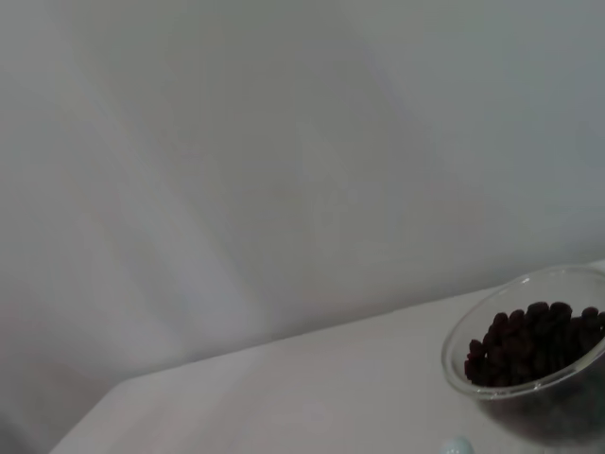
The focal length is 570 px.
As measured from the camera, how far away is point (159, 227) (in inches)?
22.99

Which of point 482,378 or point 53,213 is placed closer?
point 482,378

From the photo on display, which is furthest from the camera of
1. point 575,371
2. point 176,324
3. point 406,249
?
point 176,324

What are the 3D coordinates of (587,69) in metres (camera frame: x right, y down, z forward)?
(0.176, -0.101, 0.366)

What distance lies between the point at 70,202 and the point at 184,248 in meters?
0.130

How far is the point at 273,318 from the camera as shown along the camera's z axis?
60.8 centimetres

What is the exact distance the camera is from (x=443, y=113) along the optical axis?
1.362 ft

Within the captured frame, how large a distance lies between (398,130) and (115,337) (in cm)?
48.3

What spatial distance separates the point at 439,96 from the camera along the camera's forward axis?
1.345 ft

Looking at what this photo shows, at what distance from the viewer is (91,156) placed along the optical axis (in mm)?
553

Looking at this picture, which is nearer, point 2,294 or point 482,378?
point 482,378

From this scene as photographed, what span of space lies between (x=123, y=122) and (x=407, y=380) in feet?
1.081

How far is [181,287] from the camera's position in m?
0.629

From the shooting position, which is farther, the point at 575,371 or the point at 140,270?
the point at 140,270

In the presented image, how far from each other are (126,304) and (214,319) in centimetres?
11.8

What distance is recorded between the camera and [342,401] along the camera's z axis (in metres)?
0.448

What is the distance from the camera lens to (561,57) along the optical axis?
367 millimetres

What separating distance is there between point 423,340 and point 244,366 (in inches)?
9.36

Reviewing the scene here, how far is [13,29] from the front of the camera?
0.497 meters

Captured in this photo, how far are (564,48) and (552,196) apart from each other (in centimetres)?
10.8

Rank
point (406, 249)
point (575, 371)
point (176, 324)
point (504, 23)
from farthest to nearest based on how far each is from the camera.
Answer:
point (176, 324) > point (406, 249) > point (504, 23) > point (575, 371)

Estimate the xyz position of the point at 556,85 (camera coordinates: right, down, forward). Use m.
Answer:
(0.162, -0.093, 0.378)

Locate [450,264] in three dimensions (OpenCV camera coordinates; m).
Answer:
(0.119, 0.030, 0.484)
